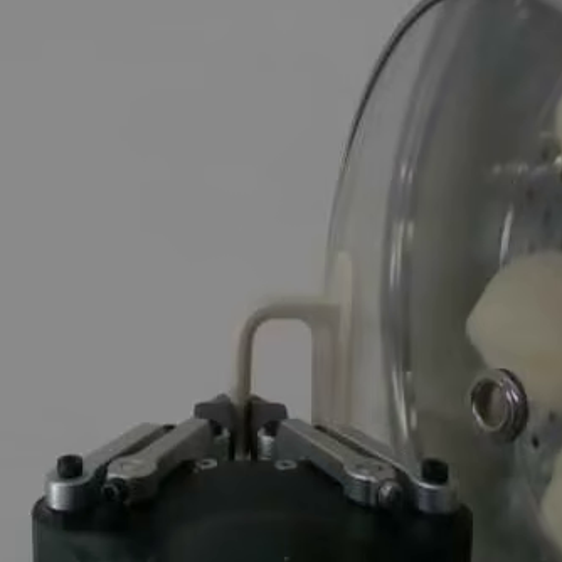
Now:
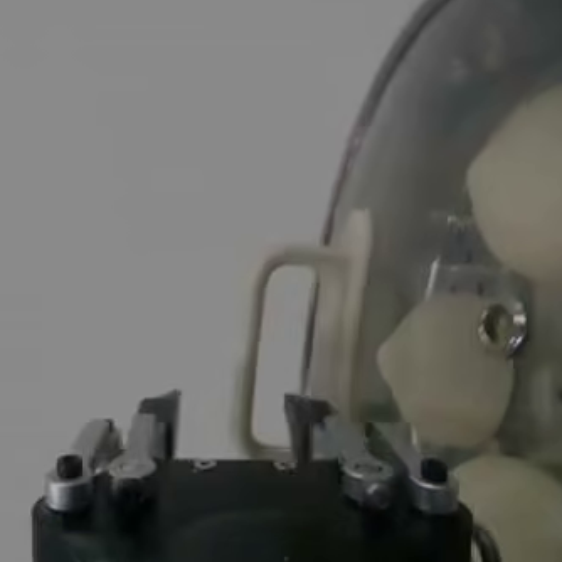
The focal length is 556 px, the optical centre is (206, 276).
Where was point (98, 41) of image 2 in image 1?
[124, 62]
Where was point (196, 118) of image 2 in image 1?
[232, 121]
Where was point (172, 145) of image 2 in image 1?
[213, 152]
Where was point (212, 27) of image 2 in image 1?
[235, 28]
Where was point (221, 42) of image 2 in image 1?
[246, 41]
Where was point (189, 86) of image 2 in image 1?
[220, 90]
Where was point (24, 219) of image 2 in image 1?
[78, 249]
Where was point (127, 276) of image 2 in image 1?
[188, 291]
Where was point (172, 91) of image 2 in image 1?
[204, 98]
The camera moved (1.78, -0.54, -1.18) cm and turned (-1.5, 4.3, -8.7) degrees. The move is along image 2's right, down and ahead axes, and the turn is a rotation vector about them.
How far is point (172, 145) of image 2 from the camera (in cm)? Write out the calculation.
Same point in image 1: (213, 152)
Lens distortion: small
Corrected for the turn = (213, 152) rotated by (1.5, -4.3, 8.7) degrees = (191, 136)
Disparity in x = 191 - 172 = 19 px
Pixels from centre = 191 - 206 = -15 px
Depth = (focal length * move right - pixels from centre * move ahead) / disparity = (556 * 1.78 - (-15) * (-1.18)) / 19 = (989.68 - 17.7) / 19 = 971.98 / 19 = 51.2 cm
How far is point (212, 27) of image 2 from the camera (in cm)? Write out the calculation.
Same point in image 1: (235, 28)
Lens distortion: small
Corrected for the turn = (235, 28) rotated by (1.5, -4.3, 8.7) degrees = (232, 15)
Disparity in x = 232 - 212 = 20 px
Pixels from centre = 232 - 206 = 26 px
Depth = (focal length * move right - pixels from centre * move ahead) / disparity = (556 * 1.78 - 26 * (-1.18)) / 20 = (989.68 - (-30.68)) / 20 = 1020.36 / 20 = 51.0 cm
